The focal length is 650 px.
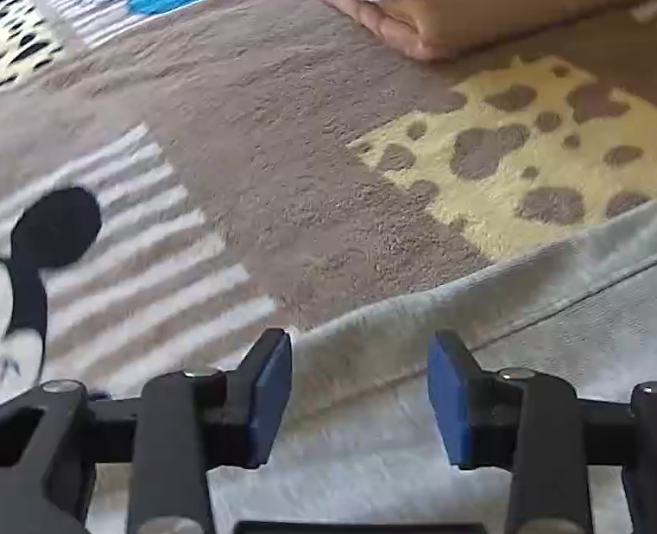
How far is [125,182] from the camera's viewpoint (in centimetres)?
33.0

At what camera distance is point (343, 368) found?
8.68 inches

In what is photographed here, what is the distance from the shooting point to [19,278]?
0.969 feet

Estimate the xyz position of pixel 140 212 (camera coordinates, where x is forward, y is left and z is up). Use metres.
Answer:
(0.312, 0.094, 0.026)

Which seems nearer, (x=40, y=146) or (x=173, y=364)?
(x=173, y=364)

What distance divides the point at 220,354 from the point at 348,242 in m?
0.074

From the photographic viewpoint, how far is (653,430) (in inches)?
3.08

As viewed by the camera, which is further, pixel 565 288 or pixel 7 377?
pixel 7 377

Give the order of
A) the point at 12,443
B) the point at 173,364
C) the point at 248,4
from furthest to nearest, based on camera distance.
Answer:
the point at 248,4
the point at 173,364
the point at 12,443

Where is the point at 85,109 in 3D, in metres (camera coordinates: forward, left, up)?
(0.397, 0.163, 0.101)

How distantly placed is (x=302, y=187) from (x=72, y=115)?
192mm

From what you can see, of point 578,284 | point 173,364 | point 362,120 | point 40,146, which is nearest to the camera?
point 578,284

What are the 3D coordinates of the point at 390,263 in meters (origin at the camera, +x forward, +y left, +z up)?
(0.266, -0.026, 0.002)

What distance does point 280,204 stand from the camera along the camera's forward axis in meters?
0.300

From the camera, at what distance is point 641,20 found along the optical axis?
36.3 cm

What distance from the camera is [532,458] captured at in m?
0.075

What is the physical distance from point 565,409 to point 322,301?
174mm

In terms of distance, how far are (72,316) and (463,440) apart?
0.221 m

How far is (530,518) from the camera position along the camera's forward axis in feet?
0.212

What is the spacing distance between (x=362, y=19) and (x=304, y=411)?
0.280 metres

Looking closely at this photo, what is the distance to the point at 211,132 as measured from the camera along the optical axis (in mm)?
348

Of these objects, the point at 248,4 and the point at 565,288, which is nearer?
the point at 565,288
